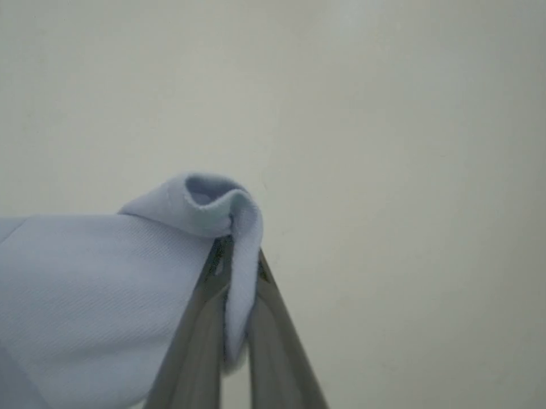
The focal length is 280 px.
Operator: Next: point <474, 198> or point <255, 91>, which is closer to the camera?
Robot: point <255, 91>
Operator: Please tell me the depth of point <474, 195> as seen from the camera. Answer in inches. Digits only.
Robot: 13.6
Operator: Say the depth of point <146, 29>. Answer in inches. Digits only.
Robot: 10.5
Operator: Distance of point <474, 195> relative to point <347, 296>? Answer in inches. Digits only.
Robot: 7.4
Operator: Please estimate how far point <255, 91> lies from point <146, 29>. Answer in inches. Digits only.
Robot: 5.0
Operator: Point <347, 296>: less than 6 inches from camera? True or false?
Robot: False
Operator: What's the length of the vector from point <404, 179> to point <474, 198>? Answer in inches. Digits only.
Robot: 3.7
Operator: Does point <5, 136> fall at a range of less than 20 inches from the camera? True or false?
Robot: True
